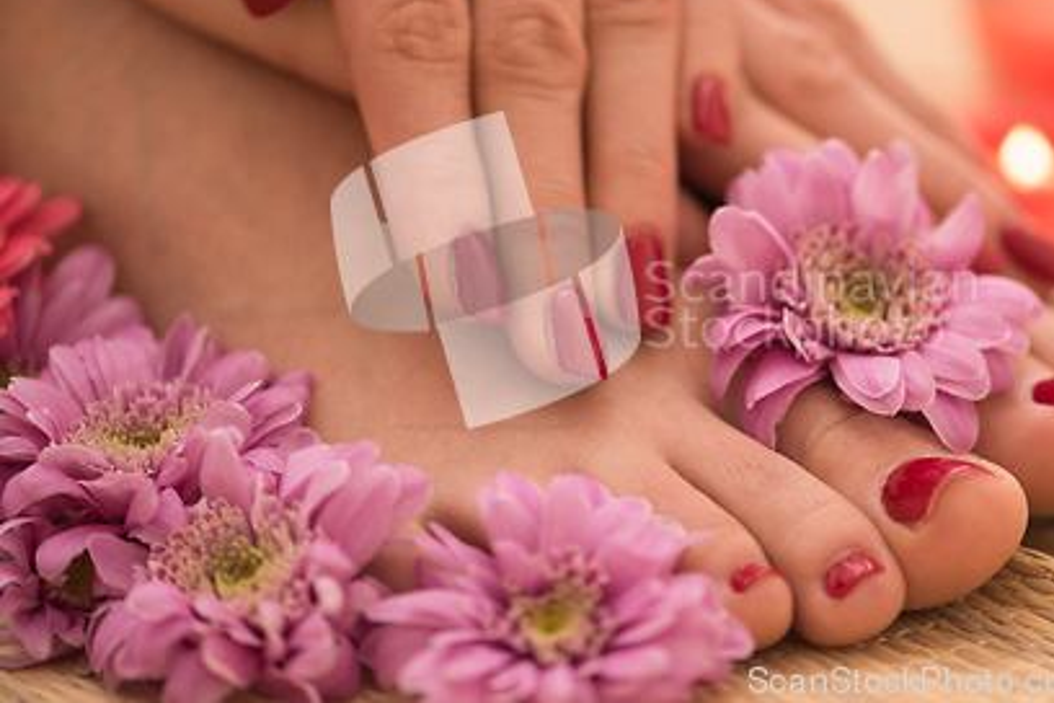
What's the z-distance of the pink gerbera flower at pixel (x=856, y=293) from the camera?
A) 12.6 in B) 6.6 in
A
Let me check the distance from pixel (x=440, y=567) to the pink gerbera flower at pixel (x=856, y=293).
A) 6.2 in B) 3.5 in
B
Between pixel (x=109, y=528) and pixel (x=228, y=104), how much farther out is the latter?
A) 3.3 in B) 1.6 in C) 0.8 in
A
